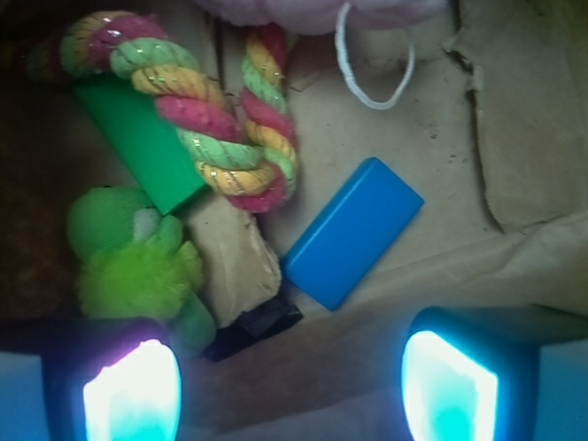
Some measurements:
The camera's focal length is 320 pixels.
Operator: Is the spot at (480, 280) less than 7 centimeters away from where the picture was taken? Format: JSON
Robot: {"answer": false}
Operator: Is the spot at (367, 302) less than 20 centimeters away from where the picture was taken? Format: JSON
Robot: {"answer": true}
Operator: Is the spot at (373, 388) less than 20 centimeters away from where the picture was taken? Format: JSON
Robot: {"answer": true}
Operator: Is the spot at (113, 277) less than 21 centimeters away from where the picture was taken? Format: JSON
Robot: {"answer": true}
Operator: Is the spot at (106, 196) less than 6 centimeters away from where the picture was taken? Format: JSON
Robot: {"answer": false}
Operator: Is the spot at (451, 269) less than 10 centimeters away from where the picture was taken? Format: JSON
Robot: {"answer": false}
